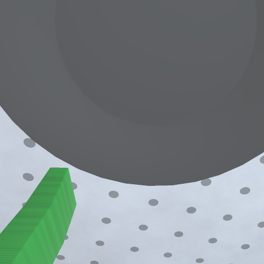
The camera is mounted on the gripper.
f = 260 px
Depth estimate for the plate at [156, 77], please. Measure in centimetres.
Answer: 21.5
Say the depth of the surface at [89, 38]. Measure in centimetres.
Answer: 20.3
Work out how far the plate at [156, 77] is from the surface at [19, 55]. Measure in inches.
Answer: 4.1
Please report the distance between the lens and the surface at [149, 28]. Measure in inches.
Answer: 7.7
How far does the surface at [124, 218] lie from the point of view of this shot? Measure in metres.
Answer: 0.317
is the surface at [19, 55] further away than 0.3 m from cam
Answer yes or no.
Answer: No
